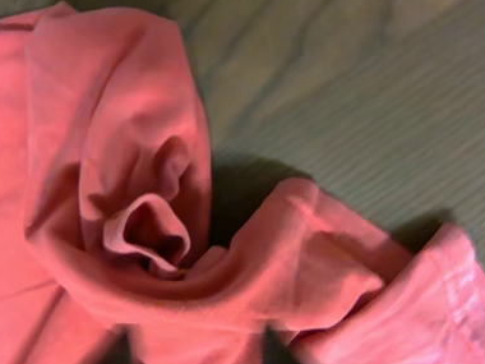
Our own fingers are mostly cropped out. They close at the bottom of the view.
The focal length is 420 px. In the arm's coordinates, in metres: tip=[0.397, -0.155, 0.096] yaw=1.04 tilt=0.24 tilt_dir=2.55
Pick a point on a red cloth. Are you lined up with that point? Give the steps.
Red cloth: pixel (28, 113)
Going straight down, the gripper lands at: (192, 247)
Error right in the picture ≈ -0.071 m
Error up in the picture ≈ 0.057 m
Picture right, in the arm's axes = (cos(yaw), sin(yaw)) = (cos(1.04), sin(1.04)) = (0.506, 0.862)
Picture up, in the arm's axes = (-sin(yaw), cos(yaw)) = (-0.862, 0.506)
Move = error right · picture right + error up · picture up = -0.071 · (0.506, 0.862) + 0.057 · (-0.862, 0.506) = (-0.085, -0.032) m
Goal = tip + move = (0.397, -0.155) + (-0.085, -0.032) = (0.312, -0.187) m
Distance to move = √((-0.085)² + (-0.032)²) = 0.091 m
Lined up (within 0.02 m)? 0.091 ≥ 0.02, so no
